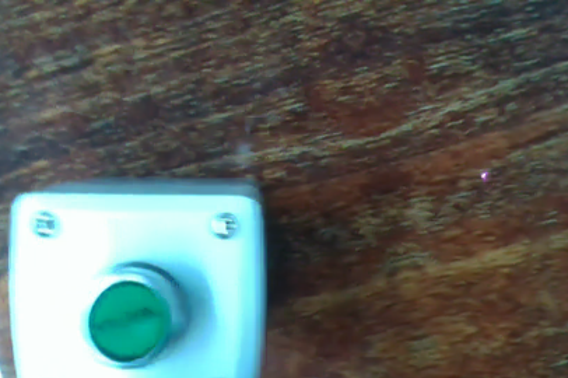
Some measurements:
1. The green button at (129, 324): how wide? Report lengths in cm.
2.3cm
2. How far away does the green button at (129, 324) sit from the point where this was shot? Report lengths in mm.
177mm
